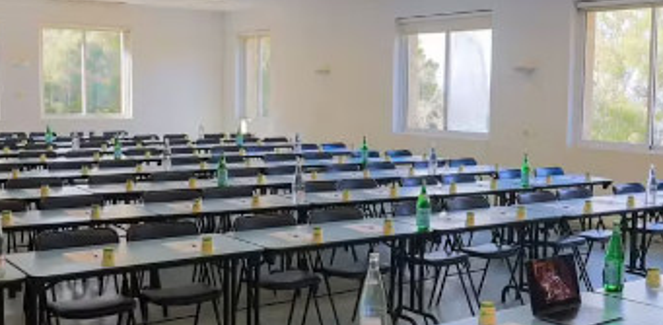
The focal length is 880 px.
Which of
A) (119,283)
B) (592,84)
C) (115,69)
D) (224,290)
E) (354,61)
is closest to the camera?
(224,290)

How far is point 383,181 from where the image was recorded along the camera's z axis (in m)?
9.19

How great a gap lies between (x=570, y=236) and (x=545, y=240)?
1.12ft

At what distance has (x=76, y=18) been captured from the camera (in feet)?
58.8

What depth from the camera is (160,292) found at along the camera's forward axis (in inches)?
207

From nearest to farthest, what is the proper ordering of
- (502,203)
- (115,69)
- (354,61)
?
(502,203) → (354,61) → (115,69)

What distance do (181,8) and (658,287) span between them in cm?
1589

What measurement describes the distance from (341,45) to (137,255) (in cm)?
1080

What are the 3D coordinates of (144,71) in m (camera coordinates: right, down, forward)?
(-3.74, -1.85, 18.72)

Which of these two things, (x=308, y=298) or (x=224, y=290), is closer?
(x=224, y=290)

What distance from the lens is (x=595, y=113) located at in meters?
10.9

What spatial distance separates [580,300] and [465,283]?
3.91 meters

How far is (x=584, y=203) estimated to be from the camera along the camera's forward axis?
23.2ft

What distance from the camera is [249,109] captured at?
19.1m

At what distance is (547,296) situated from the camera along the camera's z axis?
3.51 m

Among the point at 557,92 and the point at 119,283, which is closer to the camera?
the point at 119,283

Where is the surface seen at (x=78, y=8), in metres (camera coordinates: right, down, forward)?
(-4.80, -2.95, 17.92)

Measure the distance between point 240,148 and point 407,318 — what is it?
307 inches

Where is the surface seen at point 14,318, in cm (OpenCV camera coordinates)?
(-222, 111, 657)

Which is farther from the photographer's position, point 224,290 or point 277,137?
point 277,137

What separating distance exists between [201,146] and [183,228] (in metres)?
8.41

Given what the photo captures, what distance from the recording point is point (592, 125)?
10949 mm

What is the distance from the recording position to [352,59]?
1500cm
